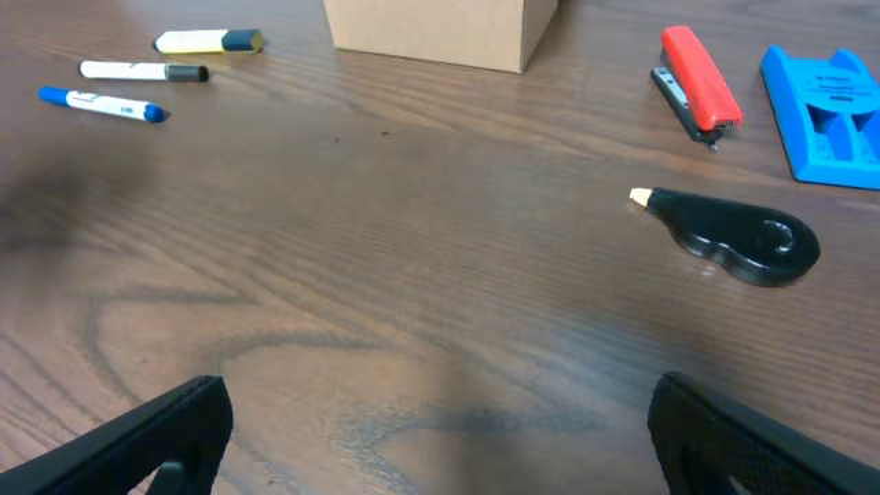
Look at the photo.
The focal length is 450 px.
If the blue whiteboard duster slid sideways at a constant speed, which way, left or right, would get it out of the photo sooner? -> Right.
If a divider were set up midway between the blue whiteboard duster and the blue marker at [142, 110], which compartment would the blue whiteboard duster end up in, from the camera's view: left or right? -> Right.
Hit the blue marker at [142, 110] from its right side, as seen in the image: would it move toward the picture's middle? -> No.
Placing a thin print of this photo face down on a lightbox and looking down through the paper, which side would the white marker at [172, 73] appear on: right or left? -> Right.
Suppose the picture is rotated 270 degrees counterclockwise. Is the white marker at [172, 73] then in the top or bottom half? -> Top.
